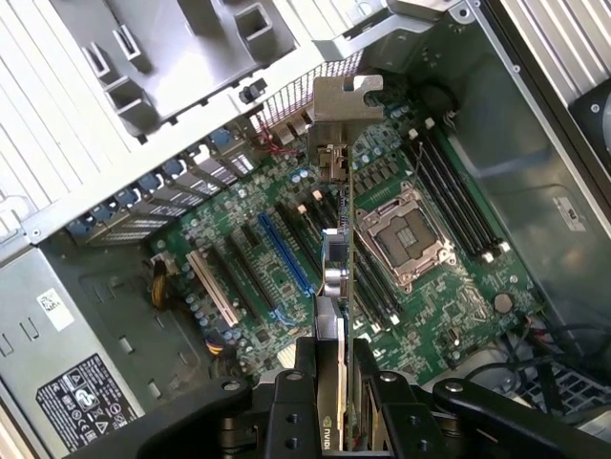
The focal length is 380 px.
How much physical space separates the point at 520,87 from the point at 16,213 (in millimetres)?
484

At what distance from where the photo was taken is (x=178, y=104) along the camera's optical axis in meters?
0.403

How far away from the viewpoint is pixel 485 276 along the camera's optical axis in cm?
39.4

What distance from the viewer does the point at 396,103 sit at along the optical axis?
0.390 m

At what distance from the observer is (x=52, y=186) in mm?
407

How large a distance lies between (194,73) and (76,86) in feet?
0.427

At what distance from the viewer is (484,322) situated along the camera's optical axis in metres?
0.395

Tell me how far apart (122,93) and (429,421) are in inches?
15.74

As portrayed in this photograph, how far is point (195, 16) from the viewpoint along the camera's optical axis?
378mm

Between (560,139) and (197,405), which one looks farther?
(560,139)

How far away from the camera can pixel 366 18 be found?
0.255 m

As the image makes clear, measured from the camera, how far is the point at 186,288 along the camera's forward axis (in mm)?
389

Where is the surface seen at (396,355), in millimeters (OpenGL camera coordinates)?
(95, -127, -395)

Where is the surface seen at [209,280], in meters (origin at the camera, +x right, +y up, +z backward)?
(-0.096, -0.047, -0.376)

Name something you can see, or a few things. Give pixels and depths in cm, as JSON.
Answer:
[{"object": "gpu", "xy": [339, 251], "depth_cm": 16.4}]

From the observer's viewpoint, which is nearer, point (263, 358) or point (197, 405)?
point (197, 405)

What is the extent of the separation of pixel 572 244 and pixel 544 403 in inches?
6.34

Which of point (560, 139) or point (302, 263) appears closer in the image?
point (560, 139)
